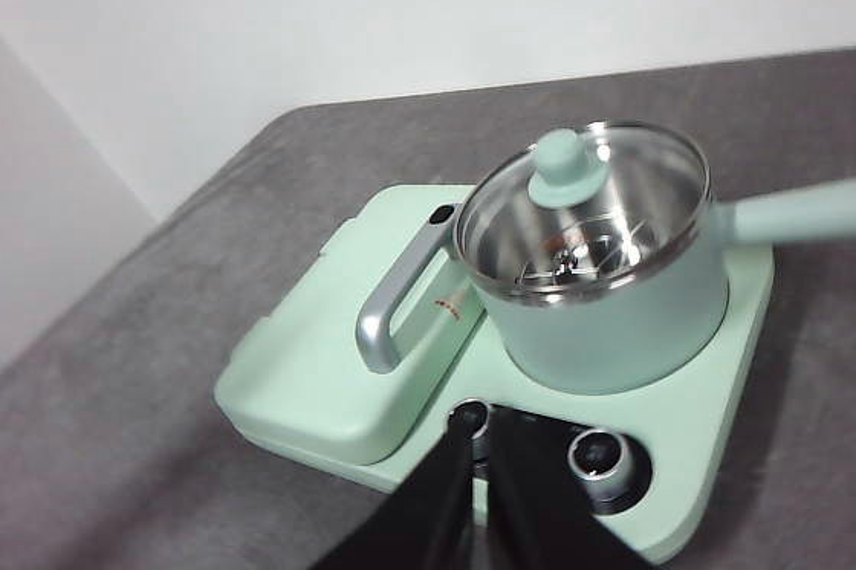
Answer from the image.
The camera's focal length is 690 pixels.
If a robot told to pick up whichever of the stubby green handle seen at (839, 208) or the lid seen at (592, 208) is on the left grabbed the wrong one, which did it grab? Format: JSON Answer: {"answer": "the stubby green handle"}
If the robot clears objects from left to right in the image, which does it pick first, the stubby green handle or the lid? Format: JSON Answer: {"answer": "the lid"}
